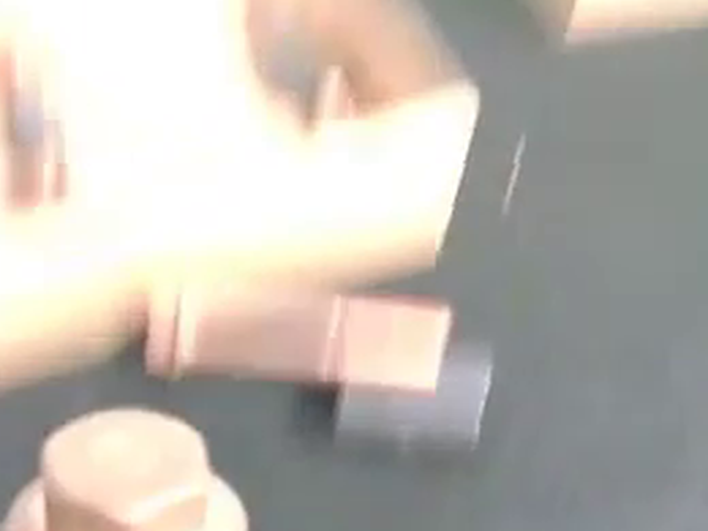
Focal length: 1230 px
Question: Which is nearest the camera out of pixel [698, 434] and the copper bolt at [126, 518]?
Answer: Looks like the copper bolt at [126, 518].

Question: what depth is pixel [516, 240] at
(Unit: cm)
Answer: Maybe 33.3cm.

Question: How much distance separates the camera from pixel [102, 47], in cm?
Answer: Around 34.8cm.

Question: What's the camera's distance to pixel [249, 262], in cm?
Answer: Depth: 30.2cm.

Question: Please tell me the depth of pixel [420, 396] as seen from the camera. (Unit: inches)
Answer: 11.6in or so.

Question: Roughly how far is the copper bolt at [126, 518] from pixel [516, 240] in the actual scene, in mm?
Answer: Around 238mm.

